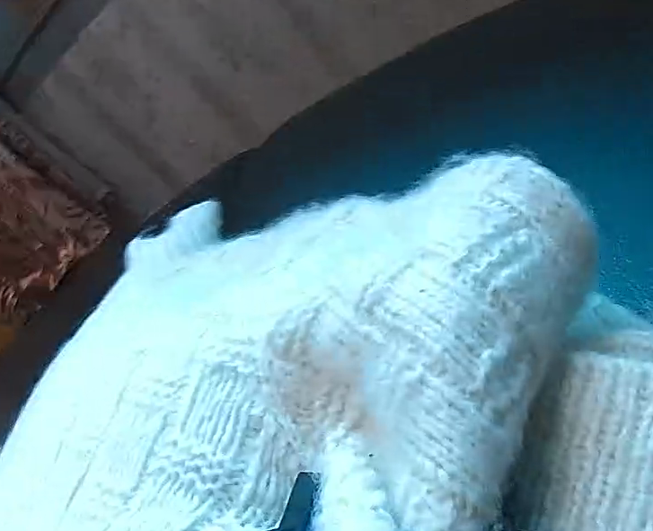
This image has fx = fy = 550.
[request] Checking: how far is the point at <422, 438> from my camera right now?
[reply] 11 cm.
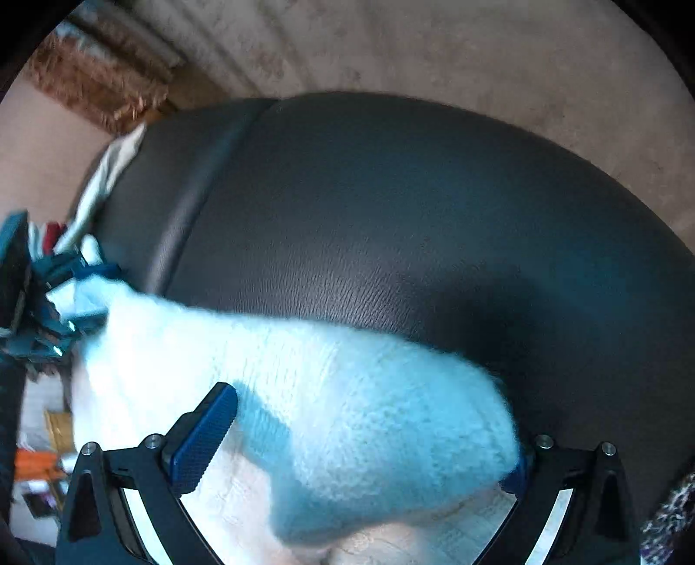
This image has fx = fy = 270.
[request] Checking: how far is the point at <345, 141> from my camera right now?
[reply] 13 cm.
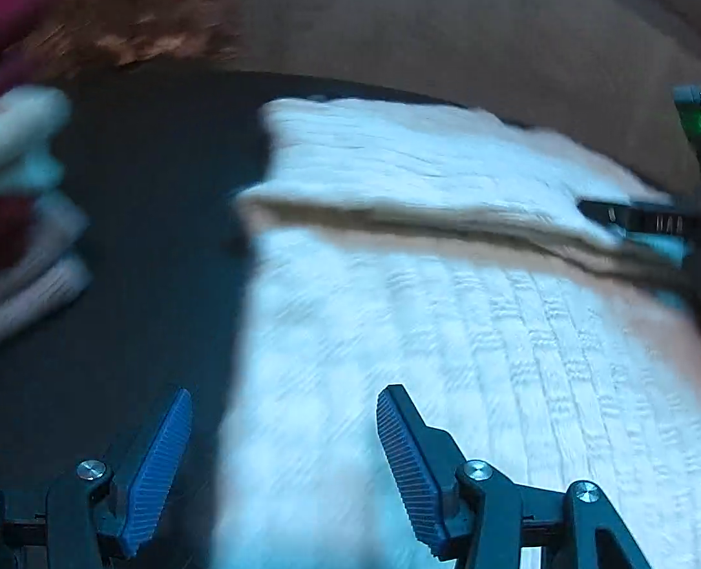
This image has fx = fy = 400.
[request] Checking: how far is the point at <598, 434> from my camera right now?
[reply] 15 cm.
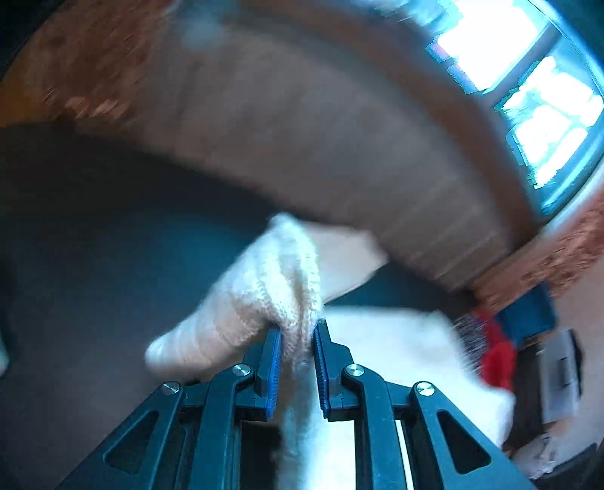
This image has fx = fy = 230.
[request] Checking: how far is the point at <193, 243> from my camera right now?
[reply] 31 cm.
